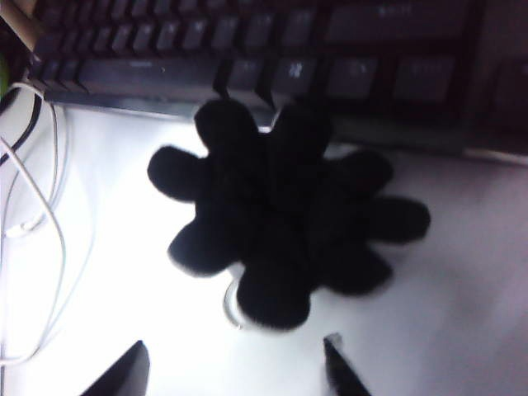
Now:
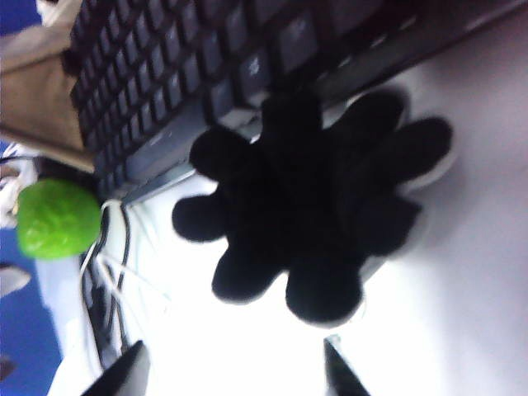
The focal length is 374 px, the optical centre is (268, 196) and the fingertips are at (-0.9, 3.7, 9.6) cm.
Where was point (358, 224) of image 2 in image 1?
[330, 258]
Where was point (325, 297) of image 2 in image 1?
[278, 305]
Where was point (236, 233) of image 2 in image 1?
[209, 206]
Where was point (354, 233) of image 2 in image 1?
[322, 263]
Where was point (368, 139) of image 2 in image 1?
[358, 188]
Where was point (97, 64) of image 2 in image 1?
out of view
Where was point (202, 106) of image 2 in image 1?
[218, 67]
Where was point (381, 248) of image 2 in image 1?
[348, 289]
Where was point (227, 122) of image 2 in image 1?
[238, 98]
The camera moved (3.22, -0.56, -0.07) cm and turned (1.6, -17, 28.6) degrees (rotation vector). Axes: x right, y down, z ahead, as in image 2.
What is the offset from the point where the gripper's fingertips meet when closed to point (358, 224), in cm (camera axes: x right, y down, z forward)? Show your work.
Same point in image 1: (330, 258)
Lens distortion: small
With the camera's turn undone = (330, 258) rotated by (-1.6, 17, -28.6) degrees = (478, 205)
Parallax in x = 478 − 358 = 120 px
Pixels from centre = 478 − 268 = 210 px
Depth = (focal length × move right − pixels from centre × move ahead) ÷ parallax = (374 × 3.22 − 210 × (-0.07)) ÷ 120 = (1204.28 − (-14.7)) ÷ 120 = 1218.98 ÷ 120 = 10.2 cm
Right of the camera = (x − centre x) × depth ÷ focal length = (358 − 268) × 10.2 ÷ 374 = 2.5 cm
Down from the camera = (y − centre y) × depth ÷ focal length = (224 − 196) × 10.2 ÷ 374 = 0.8 cm
From the fingertips = (right, down, depth) − fingertips = (2.5, 0.8, 10.2) − (-0.9, 3.7, 9.6) = (3.4, -2.9, 0.6) cm
Between the fingers? no
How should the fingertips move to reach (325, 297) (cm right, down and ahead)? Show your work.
Same point in image 1: (278, 305)
Lens distortion: small
With the camera's turn undone = (278, 305) rotated by (-1.6, 17, -28.6) degrees = (449, 276)
Parallax in x = 449 − 325 = 124 px
Pixels from centre = 449 − 268 = 181 px
Depth = (focal length × move right − pixels from centre × move ahead) ÷ parallax = (374 × 3.22 − 181 × (-0.07)) ÷ 124 = (1204.28 − (-12.67)) ÷ 124 = 1216.95 ÷ 124 = 9.8 cm
Right of the camera = (x − centre x) × depth ÷ focal length = (325 − 268) × 9.8 ÷ 374 = 1.5 cm
Down from the camera = (y − centre y) × depth ÷ focal length = (297 − 196) × 9.8 ÷ 374 = 2.6 cm
From the fingertips = (right, down, depth) − fingertips = (1.5, 2.6, 9.8) − (-0.9, 3.7, 9.6) = (2.4, -1.1, 0.2) cm
Between the fingers? maybe
